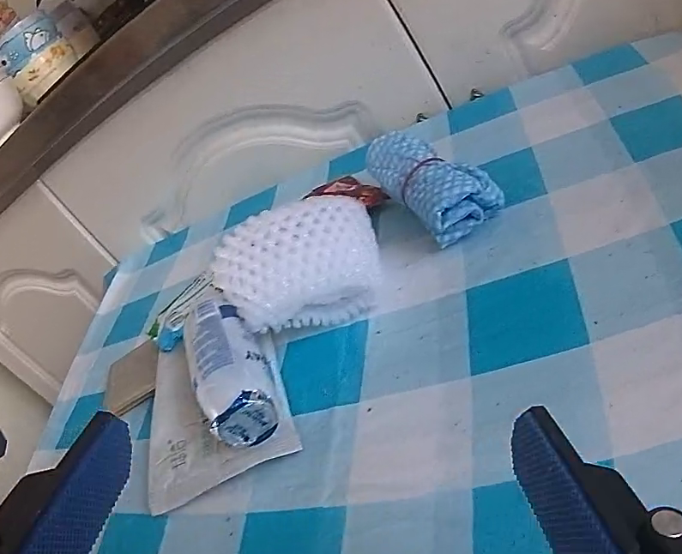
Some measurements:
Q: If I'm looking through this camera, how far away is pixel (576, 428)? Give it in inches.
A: 7.5
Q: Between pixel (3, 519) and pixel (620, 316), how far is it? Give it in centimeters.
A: 23.4
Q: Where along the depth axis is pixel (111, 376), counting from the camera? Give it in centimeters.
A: 39.6
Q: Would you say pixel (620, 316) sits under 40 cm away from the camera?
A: Yes
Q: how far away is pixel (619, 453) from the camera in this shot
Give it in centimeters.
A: 17.2
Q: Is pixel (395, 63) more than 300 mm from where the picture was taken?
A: Yes
